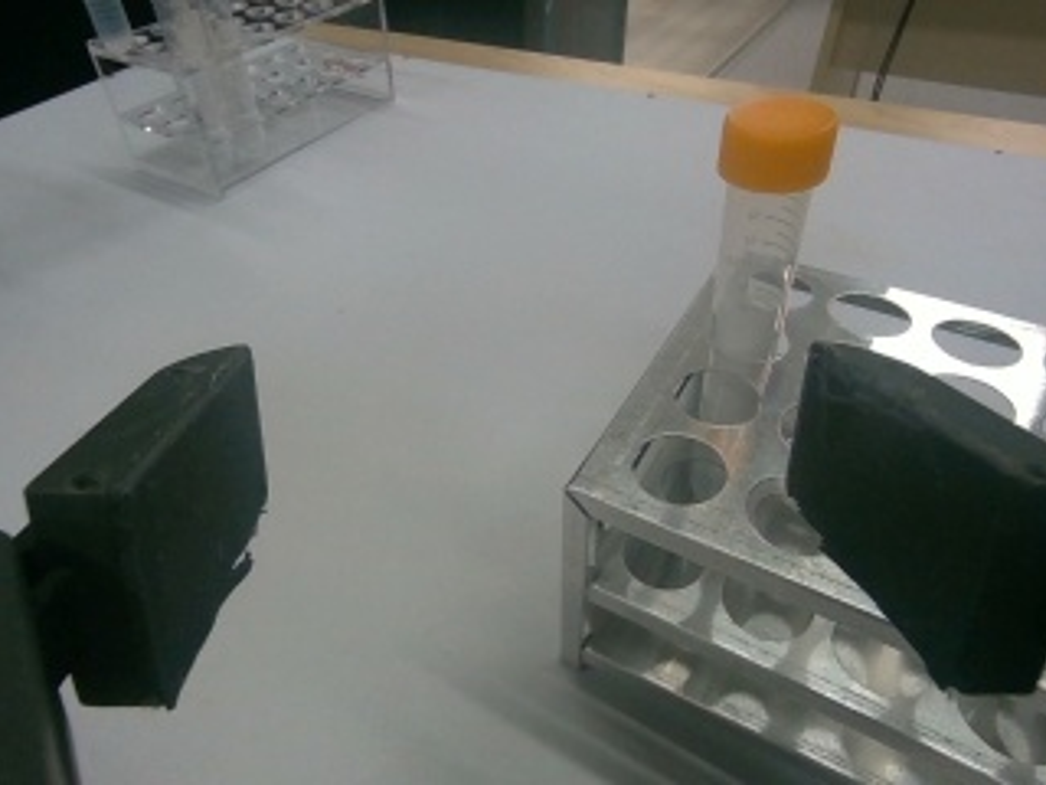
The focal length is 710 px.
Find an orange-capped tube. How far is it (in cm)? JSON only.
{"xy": [782, 125], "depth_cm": 13.2}
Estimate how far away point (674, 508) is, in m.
0.14
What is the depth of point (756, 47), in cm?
247.9
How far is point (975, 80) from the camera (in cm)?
127.4
